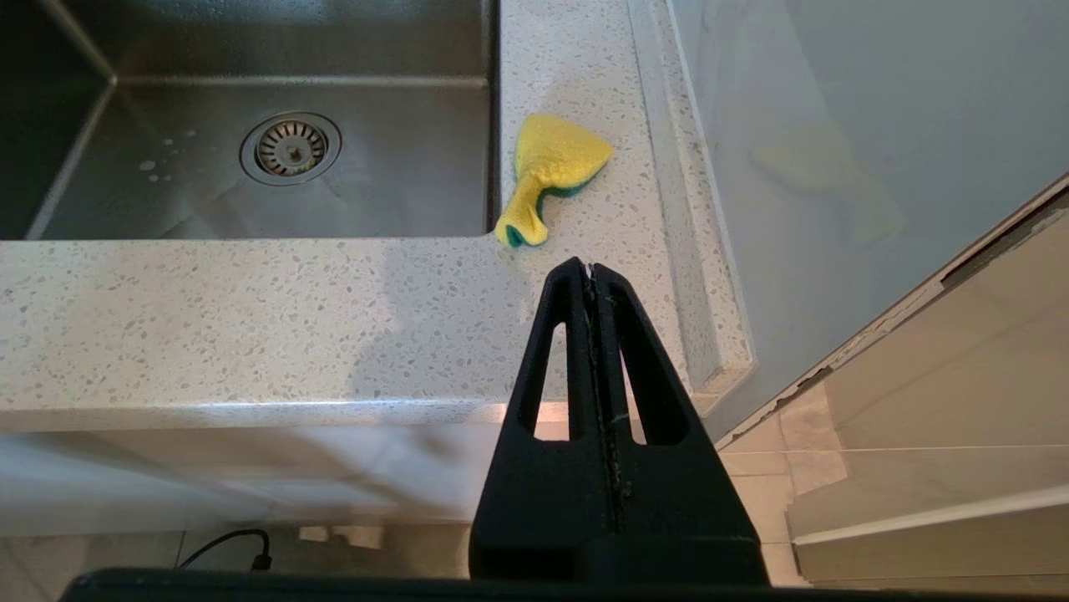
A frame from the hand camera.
- Can you work out the 3D position of the yellow sponge relative to the camera? Please use x forward, y left, z up and give the numbers in millimeters.
= (347, -17, 97)
- in camera coordinates (x forward, y left, z up), what is the position of the drain? use millimeters.
= (643, 294, 190)
